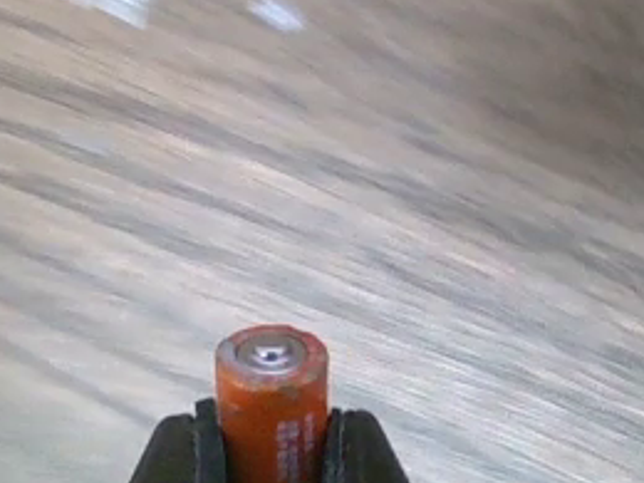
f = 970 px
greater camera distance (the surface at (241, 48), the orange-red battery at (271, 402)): surface at (241, 48)
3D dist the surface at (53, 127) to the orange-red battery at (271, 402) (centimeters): 11.8
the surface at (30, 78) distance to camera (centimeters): 18.7
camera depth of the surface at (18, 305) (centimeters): 19.8
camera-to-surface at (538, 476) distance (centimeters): 17.3
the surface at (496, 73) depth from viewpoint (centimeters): 16.0
